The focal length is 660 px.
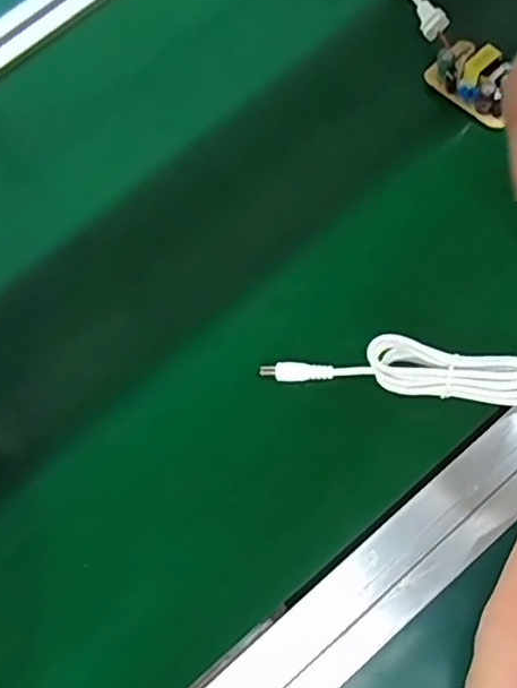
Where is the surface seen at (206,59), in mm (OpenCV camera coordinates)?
(-36, -212, 523)

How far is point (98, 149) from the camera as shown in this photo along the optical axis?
0.540 metres

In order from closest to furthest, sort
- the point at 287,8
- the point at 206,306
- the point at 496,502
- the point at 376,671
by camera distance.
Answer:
the point at 376,671 → the point at 496,502 → the point at 287,8 → the point at 206,306

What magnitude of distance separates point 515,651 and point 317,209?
39.5cm

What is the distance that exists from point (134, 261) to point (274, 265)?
113 millimetres

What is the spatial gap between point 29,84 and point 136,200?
10.7 cm

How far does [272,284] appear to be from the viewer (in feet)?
1.825

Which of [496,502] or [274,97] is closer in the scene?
[496,502]

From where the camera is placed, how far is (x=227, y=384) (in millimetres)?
549

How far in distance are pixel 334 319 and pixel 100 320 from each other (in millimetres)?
189

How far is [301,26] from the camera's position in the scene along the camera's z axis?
0.500 meters

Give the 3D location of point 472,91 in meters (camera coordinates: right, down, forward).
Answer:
(0.126, -0.146, 0.384)

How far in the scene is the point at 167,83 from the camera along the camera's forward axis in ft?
1.741

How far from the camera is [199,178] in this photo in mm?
548

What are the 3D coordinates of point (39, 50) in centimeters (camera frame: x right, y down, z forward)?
(-15.6, -21.1, 52.1)

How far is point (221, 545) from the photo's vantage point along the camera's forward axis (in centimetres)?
49.6

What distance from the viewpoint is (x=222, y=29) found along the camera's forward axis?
51.4 centimetres

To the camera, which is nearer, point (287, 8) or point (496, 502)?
point (496, 502)

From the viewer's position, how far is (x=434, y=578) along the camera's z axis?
292 millimetres

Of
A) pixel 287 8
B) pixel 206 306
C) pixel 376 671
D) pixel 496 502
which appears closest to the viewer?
pixel 376 671

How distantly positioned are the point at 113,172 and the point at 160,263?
76 millimetres

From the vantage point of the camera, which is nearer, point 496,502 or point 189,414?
point 496,502

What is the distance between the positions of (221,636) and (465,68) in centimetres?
40.1
